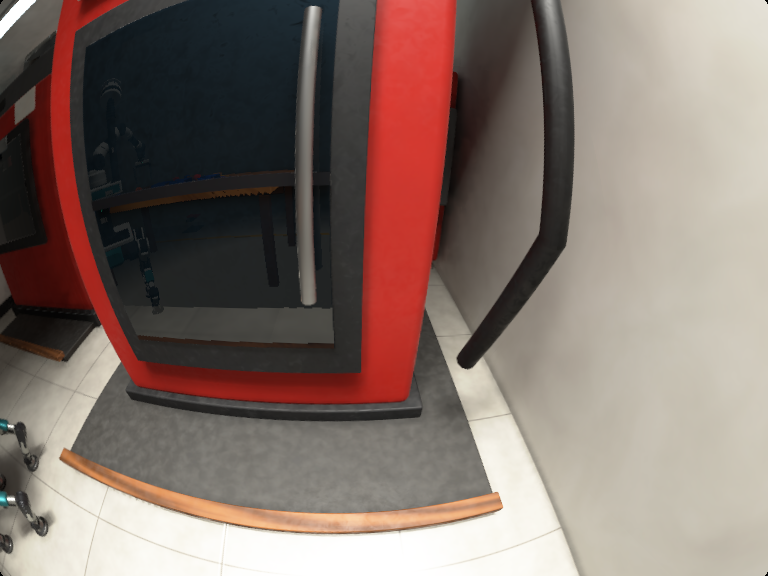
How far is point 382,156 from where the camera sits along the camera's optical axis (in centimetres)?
62.3

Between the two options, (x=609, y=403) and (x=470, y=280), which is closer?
(x=609, y=403)

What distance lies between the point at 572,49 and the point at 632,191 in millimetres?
582

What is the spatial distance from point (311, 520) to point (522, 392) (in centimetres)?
97.8

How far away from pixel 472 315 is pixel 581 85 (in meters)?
1.356

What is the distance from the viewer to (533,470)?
2.967ft

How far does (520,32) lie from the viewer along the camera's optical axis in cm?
85.1

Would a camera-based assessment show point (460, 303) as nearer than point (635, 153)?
No

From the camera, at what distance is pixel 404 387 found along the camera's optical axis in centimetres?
104.1

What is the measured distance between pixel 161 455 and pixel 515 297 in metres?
1.376

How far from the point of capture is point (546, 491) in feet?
2.660

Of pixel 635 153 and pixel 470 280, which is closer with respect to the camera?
pixel 635 153

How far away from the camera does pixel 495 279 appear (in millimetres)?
1399

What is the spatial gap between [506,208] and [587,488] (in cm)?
122.6

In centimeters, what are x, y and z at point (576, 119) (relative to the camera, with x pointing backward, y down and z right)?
(-70.6, -57.2, 65.3)

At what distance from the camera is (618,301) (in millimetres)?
627

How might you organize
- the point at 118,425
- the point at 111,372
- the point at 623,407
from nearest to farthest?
the point at 623,407 < the point at 118,425 < the point at 111,372

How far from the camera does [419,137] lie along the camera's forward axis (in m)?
0.607

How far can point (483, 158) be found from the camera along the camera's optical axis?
4.751 feet

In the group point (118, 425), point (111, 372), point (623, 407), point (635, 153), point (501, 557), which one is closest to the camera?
point (635, 153)

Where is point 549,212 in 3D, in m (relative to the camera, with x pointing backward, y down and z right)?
(-0.510, -0.155, 0.339)

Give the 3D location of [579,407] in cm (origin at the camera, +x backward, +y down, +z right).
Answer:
(-74.9, 39.8, 65.2)

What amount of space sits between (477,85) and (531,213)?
97.7 centimetres
